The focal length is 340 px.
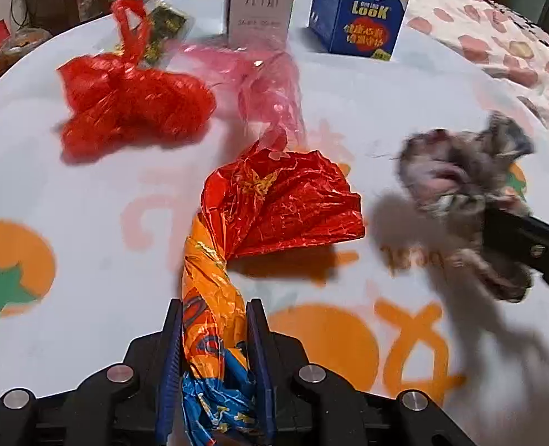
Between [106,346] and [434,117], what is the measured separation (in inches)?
11.18

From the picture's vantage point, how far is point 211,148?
0.19m

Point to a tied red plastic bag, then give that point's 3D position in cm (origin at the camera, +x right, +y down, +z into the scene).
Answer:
(132,104), at (-7.6, -6.5, 16.7)

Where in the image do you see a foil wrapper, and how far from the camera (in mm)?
(268, 215), 141 mm

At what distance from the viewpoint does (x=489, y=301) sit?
0.16m

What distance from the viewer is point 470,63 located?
35.2cm

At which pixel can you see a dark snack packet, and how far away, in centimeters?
(166, 25), 25.8 centimeters

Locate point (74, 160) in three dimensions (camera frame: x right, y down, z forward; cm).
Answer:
(-11.2, -3.6, 16.7)

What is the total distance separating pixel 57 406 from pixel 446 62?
44.6 cm

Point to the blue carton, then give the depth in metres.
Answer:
[358, 7], 0.261 metres

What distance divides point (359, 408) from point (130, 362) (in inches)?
2.34

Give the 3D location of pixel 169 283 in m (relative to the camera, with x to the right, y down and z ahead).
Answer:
(-0.044, 0.026, 0.140)

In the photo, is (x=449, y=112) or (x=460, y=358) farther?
(x=449, y=112)

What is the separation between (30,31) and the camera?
1.10m

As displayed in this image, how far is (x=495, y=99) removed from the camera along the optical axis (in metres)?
0.31

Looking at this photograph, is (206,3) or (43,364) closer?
(43,364)

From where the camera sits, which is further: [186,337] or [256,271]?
[256,271]

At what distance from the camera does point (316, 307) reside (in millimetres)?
147

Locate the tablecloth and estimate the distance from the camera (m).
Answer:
[3, 173], 0.151 m

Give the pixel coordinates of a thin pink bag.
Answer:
[263,88]

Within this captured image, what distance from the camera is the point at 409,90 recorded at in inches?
10.86

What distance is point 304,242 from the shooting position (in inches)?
5.58

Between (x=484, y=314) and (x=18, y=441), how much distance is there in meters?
0.20
